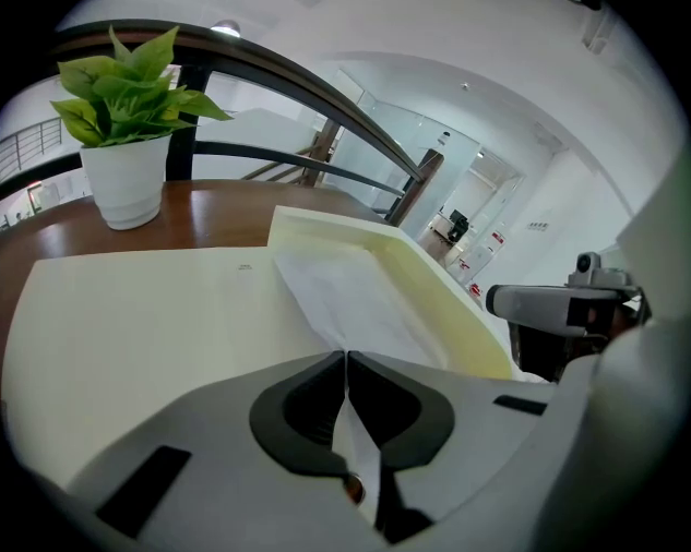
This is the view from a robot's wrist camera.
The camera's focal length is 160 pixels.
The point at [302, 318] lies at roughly 14.4 cm from the camera.
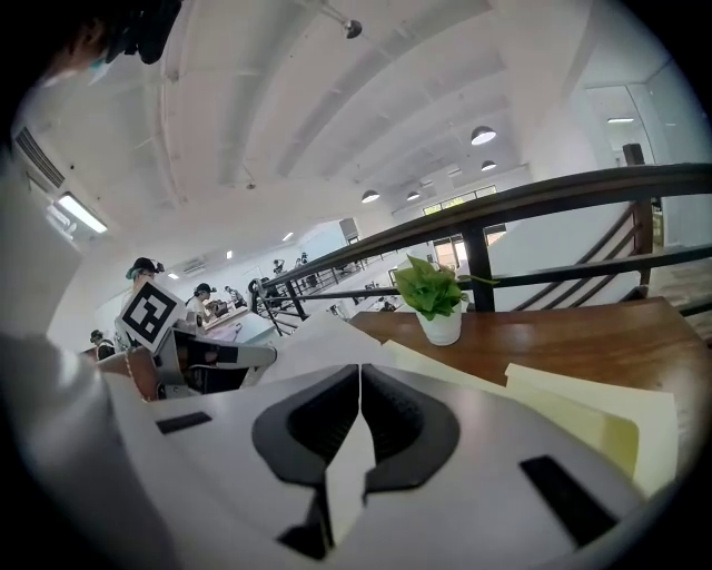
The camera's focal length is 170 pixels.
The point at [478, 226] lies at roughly 37.3 cm from the camera.
